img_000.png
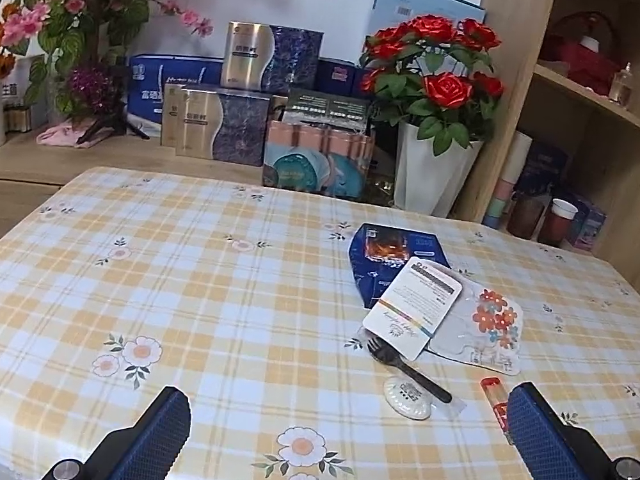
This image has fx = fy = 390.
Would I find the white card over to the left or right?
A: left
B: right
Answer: B
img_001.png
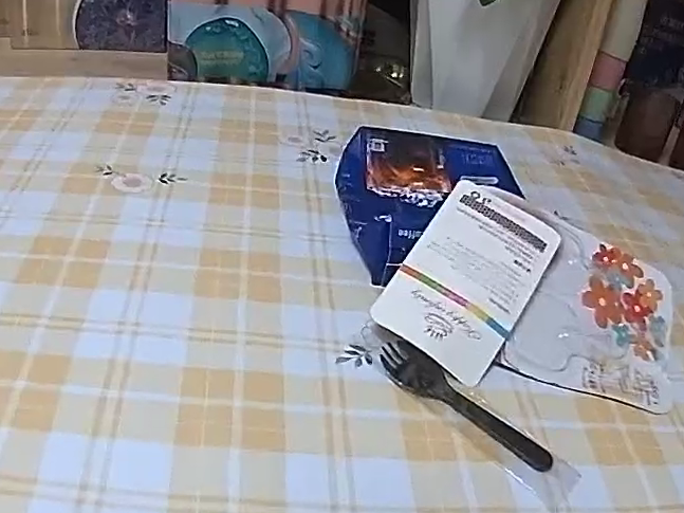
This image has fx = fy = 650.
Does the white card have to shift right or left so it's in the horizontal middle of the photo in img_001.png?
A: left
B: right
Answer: A
